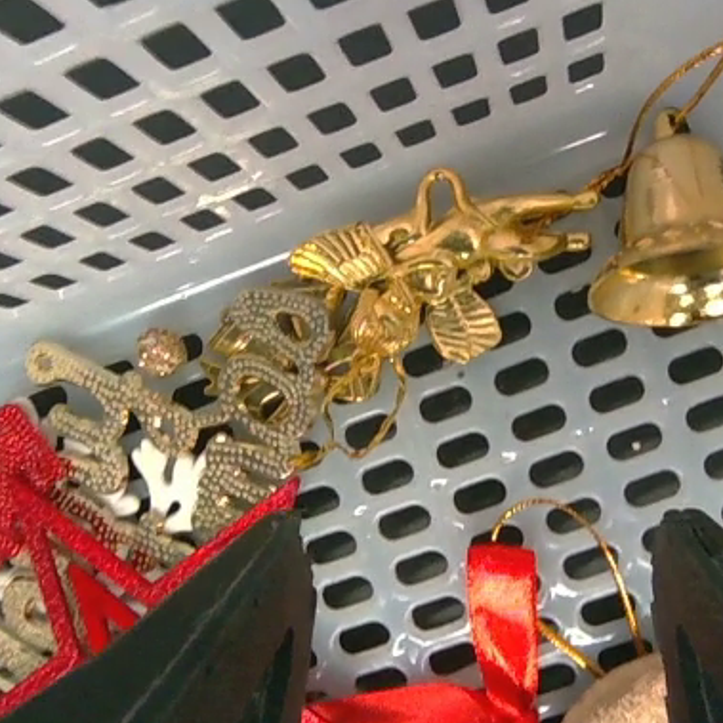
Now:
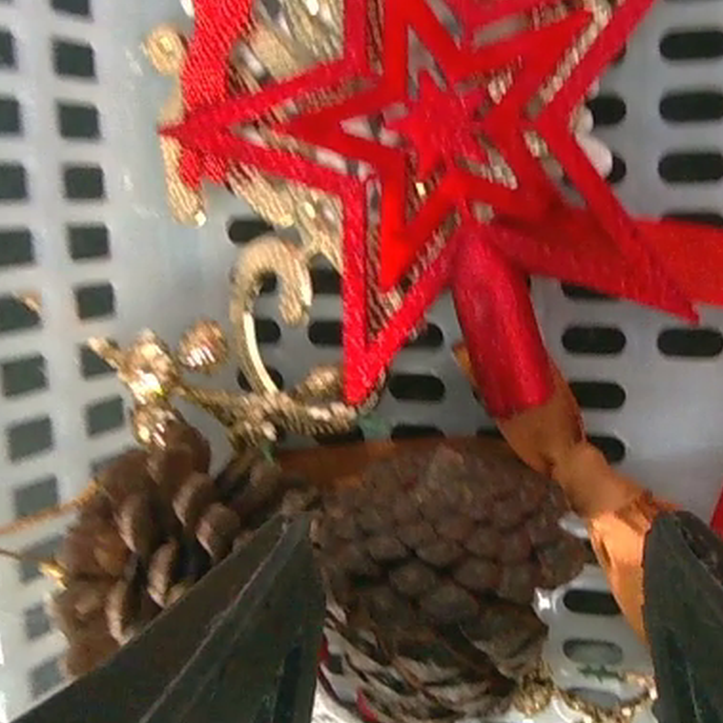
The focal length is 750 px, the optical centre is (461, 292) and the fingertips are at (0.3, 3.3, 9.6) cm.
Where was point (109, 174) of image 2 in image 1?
out of view
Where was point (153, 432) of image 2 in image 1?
out of view
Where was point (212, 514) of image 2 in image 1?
out of view
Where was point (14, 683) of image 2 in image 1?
out of view
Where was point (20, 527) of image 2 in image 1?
out of view
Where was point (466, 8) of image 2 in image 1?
[139, 586]
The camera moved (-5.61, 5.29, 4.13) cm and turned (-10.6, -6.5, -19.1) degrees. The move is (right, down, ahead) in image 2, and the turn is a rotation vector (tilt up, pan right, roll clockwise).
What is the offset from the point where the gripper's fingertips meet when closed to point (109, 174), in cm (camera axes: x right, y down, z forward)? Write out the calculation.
Match in image 1: out of view, so can't triangulate
Depth by eye: about 13.2 cm
Right of the camera = (x - centre x) * depth / focal length = (109 - 461) * 13.2 / 750 = -6.2 cm
Down from the camera = (y - centre y) * depth / focal length = (174 - 292) * 13.2 / 750 = -2.1 cm
From the fingertips = (right, down, depth) - fingertips = (-6.2, -2.1, 13.2) - (0.3, 3.3, 9.6) = (-6.5, -5.4, 3.6) cm
Between the fingers? no
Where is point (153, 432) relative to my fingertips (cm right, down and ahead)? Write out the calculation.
Match in image 1: out of view, so can't triangulate
Depth by eye: about 13.0 cm
Right of the camera = (x - centre x) * depth / focal length = (153 - 461) * 13.0 / 750 = -5.3 cm
Down from the camera = (y - centre y) * depth / focal length = (432 - 292) * 13.0 / 750 = 2.4 cm
From the fingertips = (right, down, depth) - fingertips = (-5.3, 2.4, 13.0) - (0.3, 3.3, 9.6) = (-5.6, -0.9, 3.4) cm
Between the fingers? no
